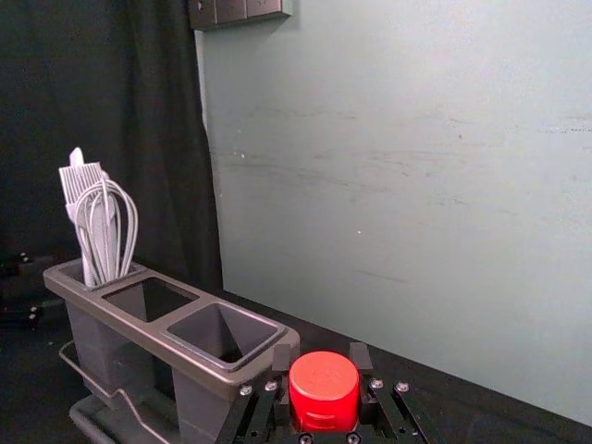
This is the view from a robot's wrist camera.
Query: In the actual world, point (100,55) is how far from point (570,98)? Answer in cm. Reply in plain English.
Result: The distance of point (100,55) from point (570,98) is about 87 cm.
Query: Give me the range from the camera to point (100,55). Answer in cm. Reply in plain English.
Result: From the lens, point (100,55) is about 77 cm away.
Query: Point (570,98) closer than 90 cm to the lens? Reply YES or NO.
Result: YES
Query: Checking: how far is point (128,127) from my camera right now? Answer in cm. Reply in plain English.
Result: Point (128,127) sits 84 cm from the camera.
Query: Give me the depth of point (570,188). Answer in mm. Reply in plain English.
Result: From the lens, point (570,188) is about 549 mm away.
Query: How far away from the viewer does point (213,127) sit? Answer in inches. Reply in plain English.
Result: The distance from the camera to point (213,127) is 37 in.
